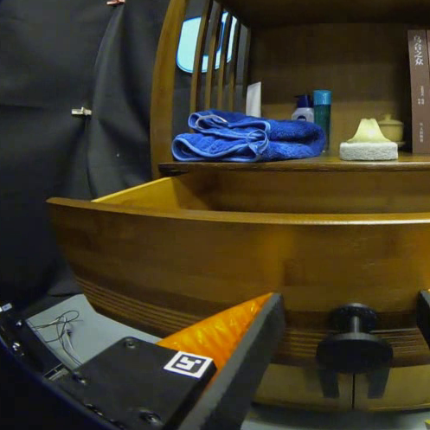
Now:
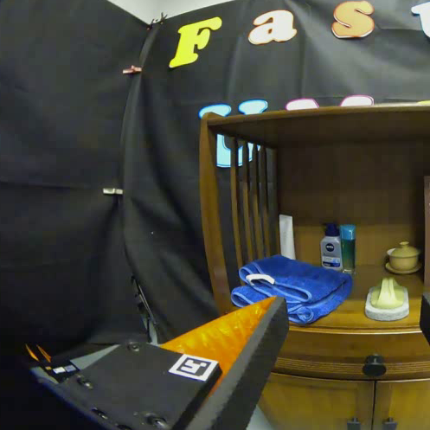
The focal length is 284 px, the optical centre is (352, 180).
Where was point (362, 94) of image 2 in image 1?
hidden
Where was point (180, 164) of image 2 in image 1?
[152, 79]
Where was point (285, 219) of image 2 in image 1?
[253, 87]
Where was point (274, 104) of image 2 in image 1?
hidden
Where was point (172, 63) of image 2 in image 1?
out of view
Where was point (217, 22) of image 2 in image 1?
out of view
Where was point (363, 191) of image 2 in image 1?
[341, 69]
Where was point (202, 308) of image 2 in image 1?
hidden
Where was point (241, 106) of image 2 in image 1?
hidden
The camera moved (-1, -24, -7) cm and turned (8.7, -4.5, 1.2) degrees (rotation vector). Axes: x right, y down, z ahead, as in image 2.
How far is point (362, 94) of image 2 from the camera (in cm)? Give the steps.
Match in image 1: hidden, so can't triangulate
Estimated depth ≈ 107.6 cm
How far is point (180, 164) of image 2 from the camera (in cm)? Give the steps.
Match in image 1: (152, 79)
Lens distortion: too large to triangulate
Estimated depth ≈ 108.0 cm
